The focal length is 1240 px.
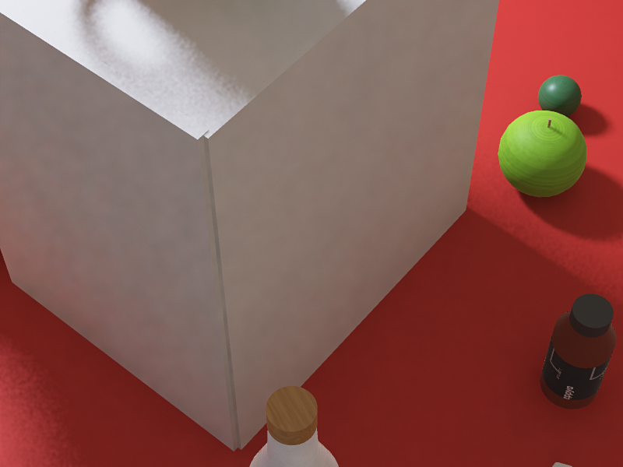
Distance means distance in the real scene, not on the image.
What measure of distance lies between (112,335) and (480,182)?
0.363m

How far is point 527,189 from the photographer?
1.075 meters

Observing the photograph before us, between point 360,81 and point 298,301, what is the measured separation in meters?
0.187

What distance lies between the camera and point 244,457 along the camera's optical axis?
954mm

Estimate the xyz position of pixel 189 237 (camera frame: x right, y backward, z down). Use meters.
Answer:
(-0.074, -0.752, 0.003)

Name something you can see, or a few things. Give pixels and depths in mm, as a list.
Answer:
- ball (560,95): 1131 mm

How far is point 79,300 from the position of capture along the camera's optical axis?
0.965 m

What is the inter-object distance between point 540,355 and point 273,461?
0.334 metres

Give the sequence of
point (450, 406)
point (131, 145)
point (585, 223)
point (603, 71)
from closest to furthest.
point (131, 145) < point (450, 406) < point (585, 223) < point (603, 71)

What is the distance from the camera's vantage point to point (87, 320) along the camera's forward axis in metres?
0.984

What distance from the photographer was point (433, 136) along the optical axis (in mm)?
935

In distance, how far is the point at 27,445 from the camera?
960 millimetres

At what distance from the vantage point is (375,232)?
0.944 meters

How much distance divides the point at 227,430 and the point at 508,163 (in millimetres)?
342

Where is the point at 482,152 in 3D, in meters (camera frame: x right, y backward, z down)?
(0.157, -1.136, -0.074)

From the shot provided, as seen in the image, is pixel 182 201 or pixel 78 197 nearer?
pixel 182 201

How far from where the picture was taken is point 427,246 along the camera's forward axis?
3.491 feet

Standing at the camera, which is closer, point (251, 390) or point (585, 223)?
point (251, 390)
